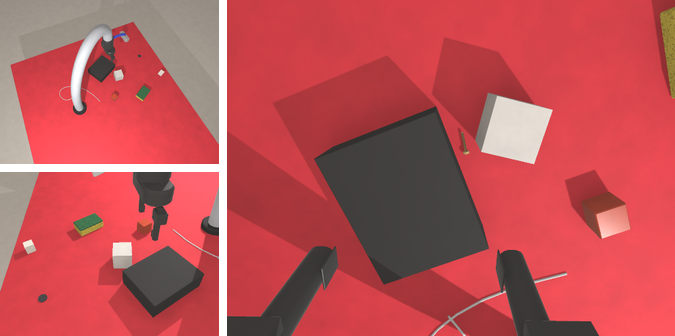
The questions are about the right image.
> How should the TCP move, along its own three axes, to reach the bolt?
Right by 1.4 inches, up by 0.4 inches, forward by 7.7 inches
